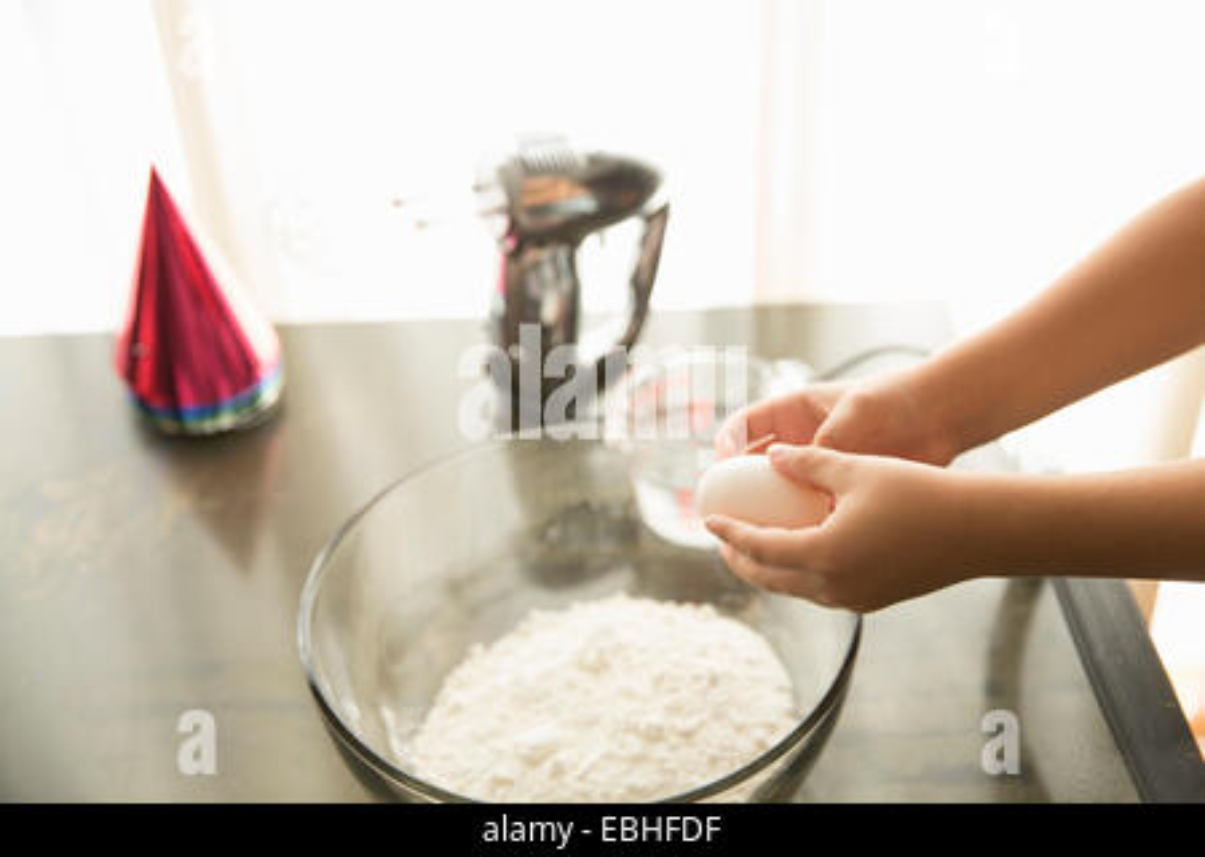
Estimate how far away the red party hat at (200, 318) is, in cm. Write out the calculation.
Endpoints: (143, 209), (280, 401)
Physical size ≈ 20.0 cm
Size in the image = sqrt((280 - 143)^2 + (401 - 209)^2) = 236 px
Focal length ≈ 1070 px
Depth = focal length * physical size / size in the image = 1070 * 20.0 / 236 = 90.7 cm
